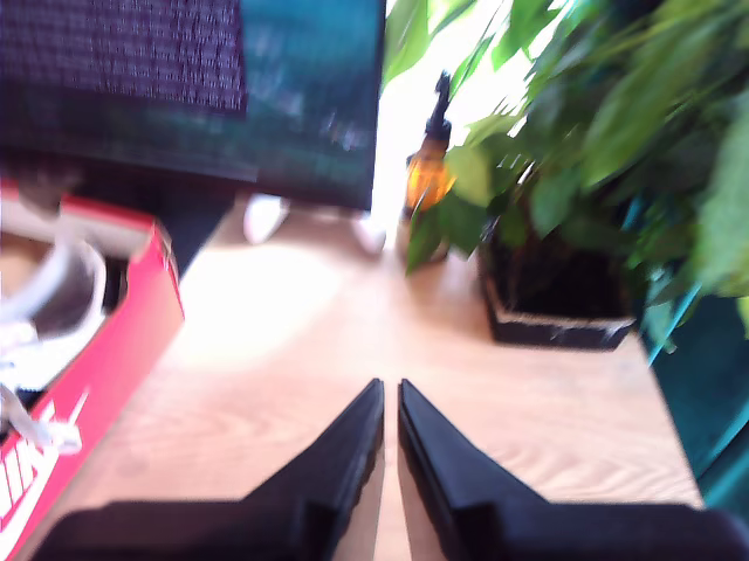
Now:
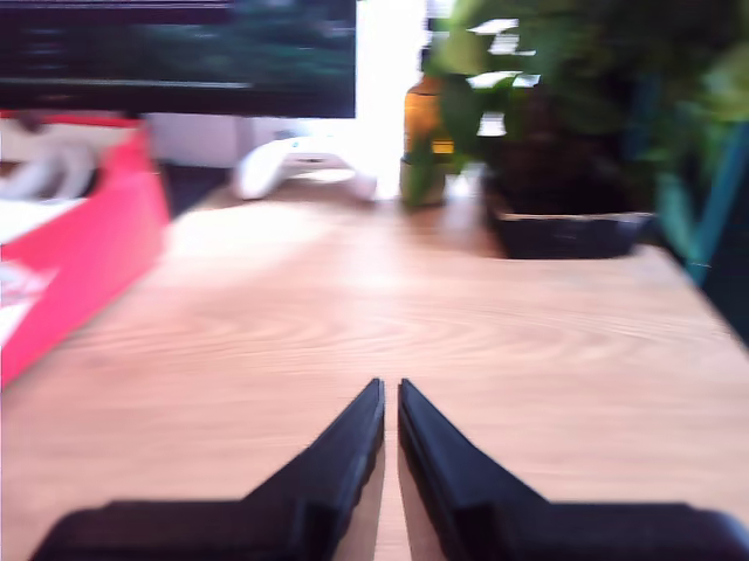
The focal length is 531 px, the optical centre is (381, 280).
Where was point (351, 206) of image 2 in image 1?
[355, 256]
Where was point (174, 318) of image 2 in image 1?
[195, 413]
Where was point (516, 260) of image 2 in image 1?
[507, 346]
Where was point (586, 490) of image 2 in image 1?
out of view
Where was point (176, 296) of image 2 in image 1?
[194, 382]
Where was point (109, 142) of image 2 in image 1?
[127, 244]
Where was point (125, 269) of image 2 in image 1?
[147, 358]
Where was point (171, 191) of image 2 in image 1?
[179, 227]
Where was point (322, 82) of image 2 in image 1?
[335, 184]
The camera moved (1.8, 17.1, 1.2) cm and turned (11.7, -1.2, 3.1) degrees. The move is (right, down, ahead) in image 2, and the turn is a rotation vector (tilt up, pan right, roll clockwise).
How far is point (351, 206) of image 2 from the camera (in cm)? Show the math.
Same point in image 1: (355, 256)
Lens distortion: small
With the camera's turn undone = (355, 256) rotated by (-11.7, 1.2, -3.1) degrees = (368, 366)
Parallax in y = 366 − 206 = 160 px
Pixels from centre = 366 − 280 = 86 px
Depth = (focal length × move down − pixels from centre × move ahead) ÷ parallax = (531 × 17.1 − 86 × 1.2) ÷ 160 = (9080.1 − 103.2) ÷ 160 = 8976.9 ÷ 160 = 56.1 cm
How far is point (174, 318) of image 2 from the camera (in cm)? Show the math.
Same point in image 1: (195, 413)
Lens distortion: small
With the camera's turn undone = (195, 413) rotated by (-11.7, 1.2, -3.1) degrees = (204, 545)
Parallax in y = 545 − 318 = 227 px
Pixels from centre = 545 − 280 = 265 px
Depth = (focal length × move down − pixels from centre × move ahead) ÷ parallax = (531 × 17.1 − 265 × 1.2) ÷ 227 = (9080.1 − 318) ÷ 227 = 8762.1 ÷ 227 = 38.6 cm
